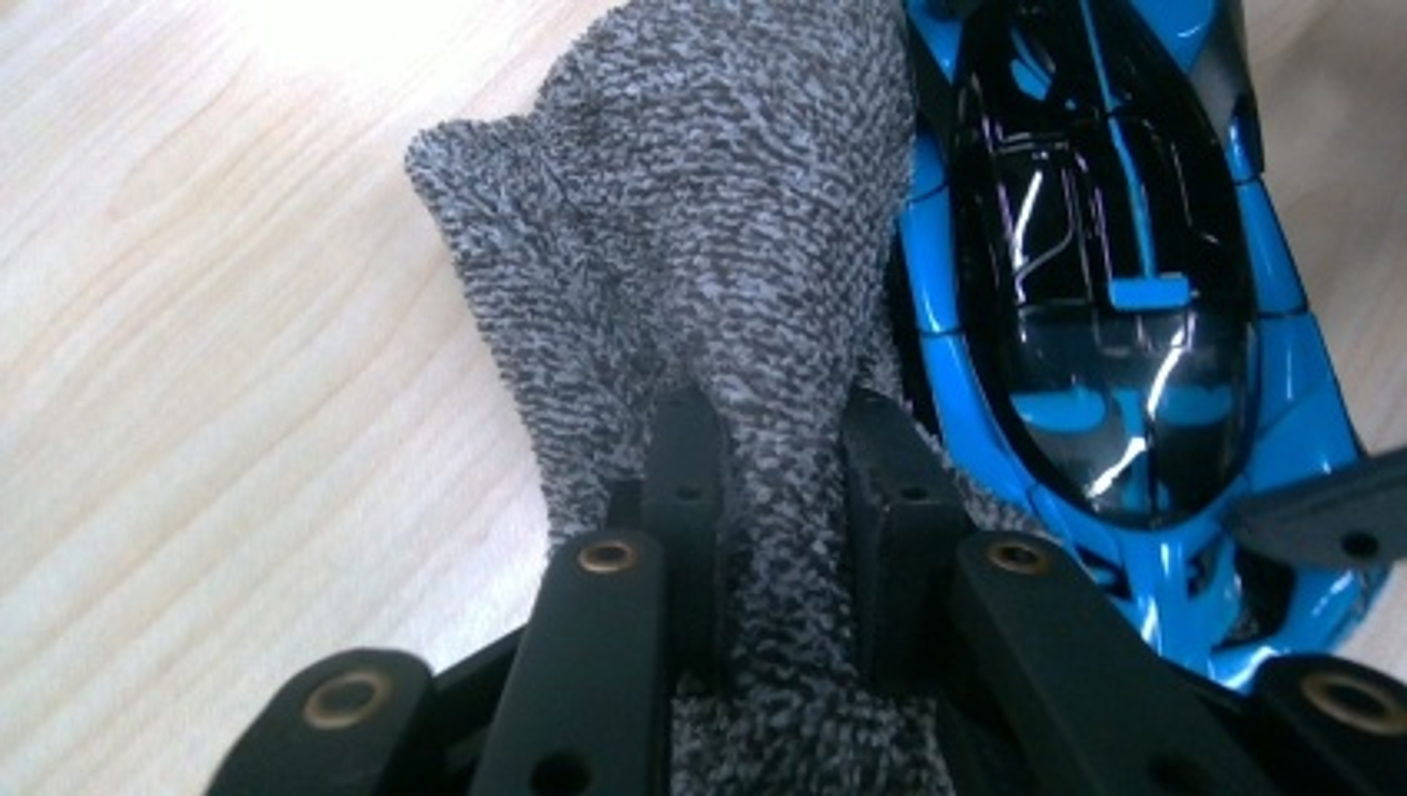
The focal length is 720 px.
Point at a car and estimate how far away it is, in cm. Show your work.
Location: (1126, 396)
Edges: (910, 390), (1300, 283)
Apparent span = sqrt((1300 - 910)**2 + (390 - 283)**2) = 404 px
Real span ~ 6.4 cm
Depth = focal length * real span / apparent span = 720 * 6.4 / 404 = 11.4 cm
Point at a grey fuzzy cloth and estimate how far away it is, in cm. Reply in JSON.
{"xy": [662, 210], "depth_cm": 8.6}
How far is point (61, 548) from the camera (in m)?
0.127
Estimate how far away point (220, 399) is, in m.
0.135
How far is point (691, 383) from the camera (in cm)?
8.5
